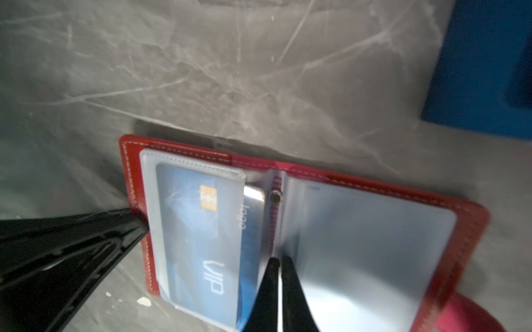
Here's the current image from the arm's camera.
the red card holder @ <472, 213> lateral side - right
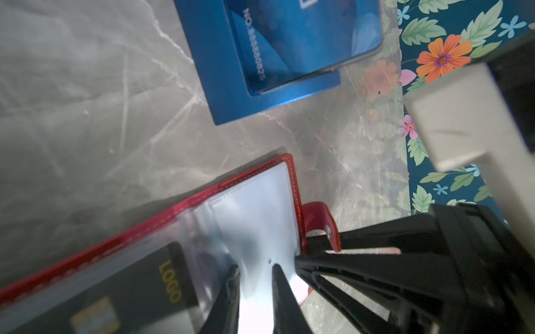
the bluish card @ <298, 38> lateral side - right
